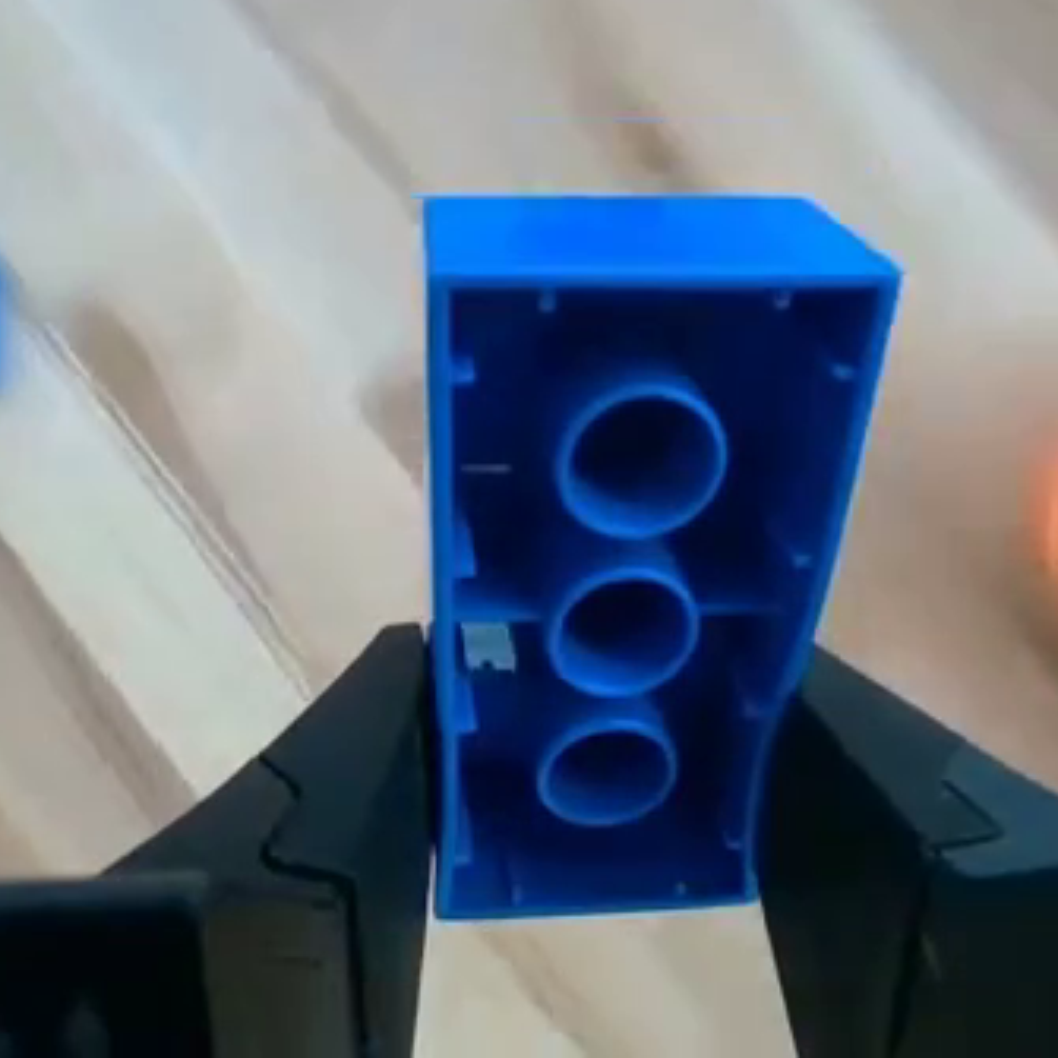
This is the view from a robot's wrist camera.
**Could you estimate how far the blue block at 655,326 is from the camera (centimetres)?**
7.7cm

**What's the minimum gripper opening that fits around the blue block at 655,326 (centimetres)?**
3.1cm

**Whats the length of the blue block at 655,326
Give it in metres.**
0.065m

